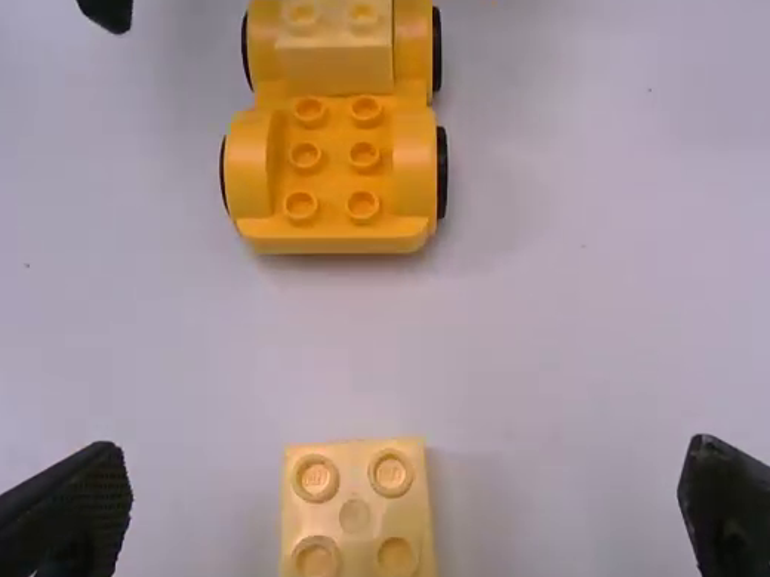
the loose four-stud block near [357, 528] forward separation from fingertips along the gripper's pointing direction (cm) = 1.3
